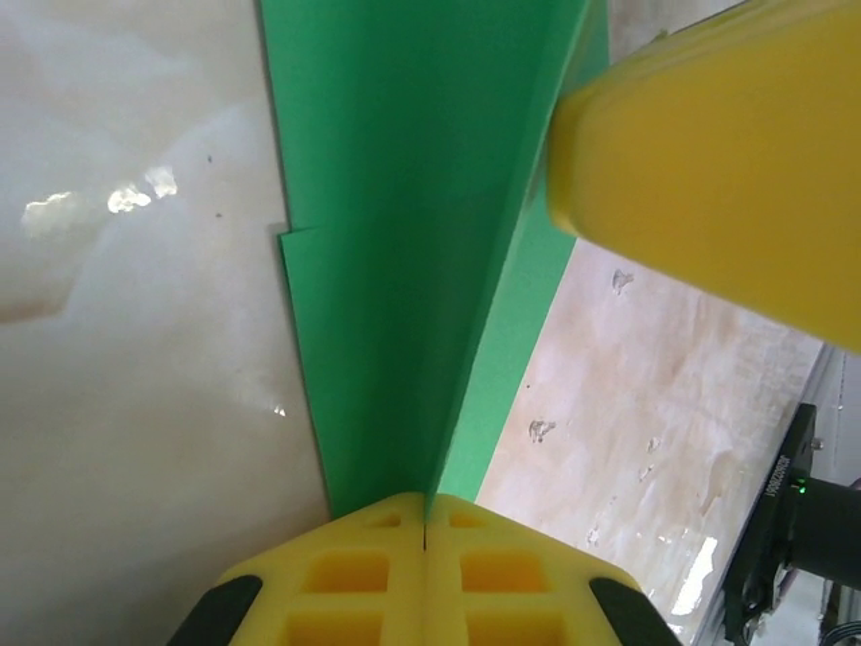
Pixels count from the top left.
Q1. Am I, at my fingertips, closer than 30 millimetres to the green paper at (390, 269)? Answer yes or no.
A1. no

